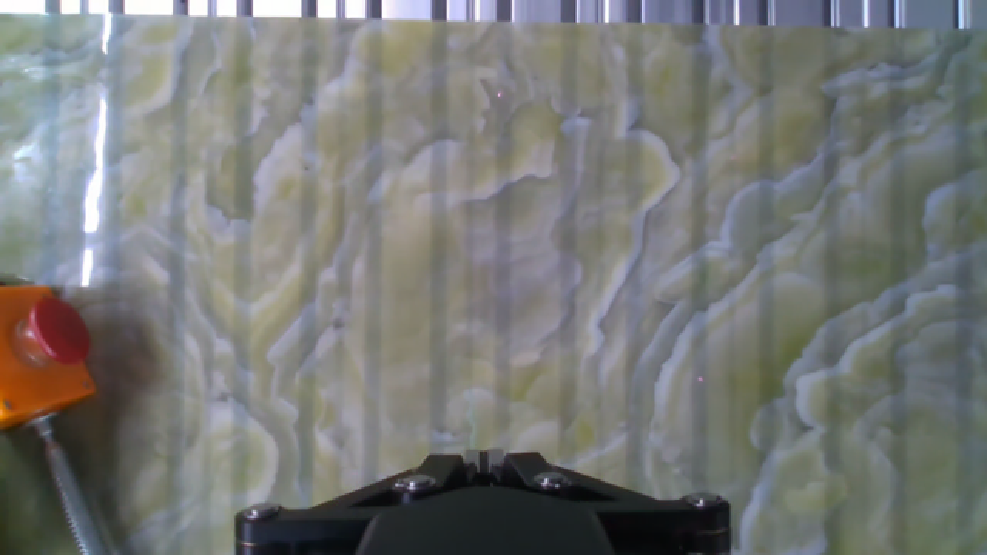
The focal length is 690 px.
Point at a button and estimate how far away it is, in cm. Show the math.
Location: (56, 324)
Edges: (42, 299), (77, 363)
Span in pixels = sqrt((77 - 42)^2 + (363 - 299)^2) = 73 px
Real span: about 3.8 cm
Depth = focal length * real span / span in pixels = 690 * 3.8 / 73 = 35.9 cm
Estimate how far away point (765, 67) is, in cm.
41.2
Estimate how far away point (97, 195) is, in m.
0.417
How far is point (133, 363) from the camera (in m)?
0.415
